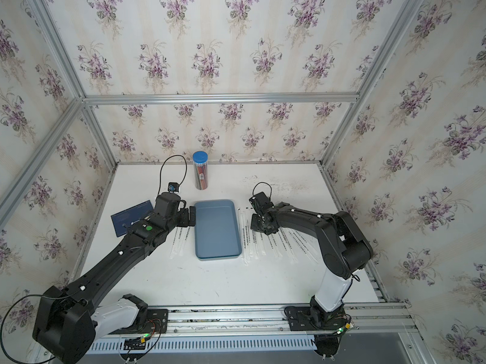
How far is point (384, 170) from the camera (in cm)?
89.4
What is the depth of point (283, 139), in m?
1.181
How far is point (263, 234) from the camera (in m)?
0.960
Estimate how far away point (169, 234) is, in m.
0.960
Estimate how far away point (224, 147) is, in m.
1.207
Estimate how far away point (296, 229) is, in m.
0.633
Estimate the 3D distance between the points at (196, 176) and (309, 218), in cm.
59.1
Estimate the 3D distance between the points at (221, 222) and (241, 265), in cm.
20.0
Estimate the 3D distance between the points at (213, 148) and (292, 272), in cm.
71.0
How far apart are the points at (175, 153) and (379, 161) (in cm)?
94.7
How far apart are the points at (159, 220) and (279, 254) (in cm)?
54.5
